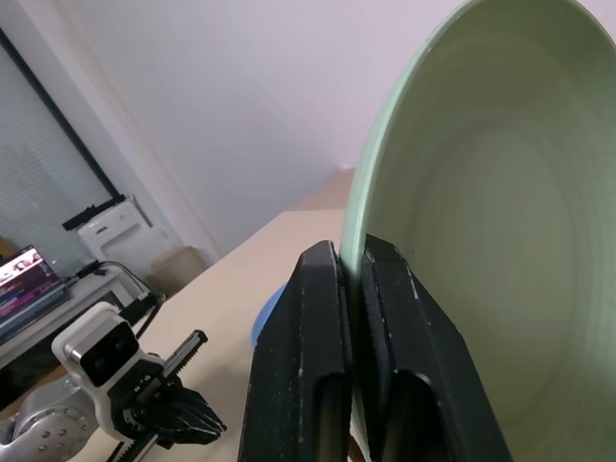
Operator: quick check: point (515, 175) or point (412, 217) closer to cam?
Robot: point (412, 217)
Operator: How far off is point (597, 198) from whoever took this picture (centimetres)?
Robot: 17.2
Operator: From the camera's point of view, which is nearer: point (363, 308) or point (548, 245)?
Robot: point (363, 308)
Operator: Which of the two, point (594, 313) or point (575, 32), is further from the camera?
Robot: point (594, 313)
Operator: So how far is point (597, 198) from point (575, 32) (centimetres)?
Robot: 7.5
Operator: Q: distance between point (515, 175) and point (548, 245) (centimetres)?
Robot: 3.6
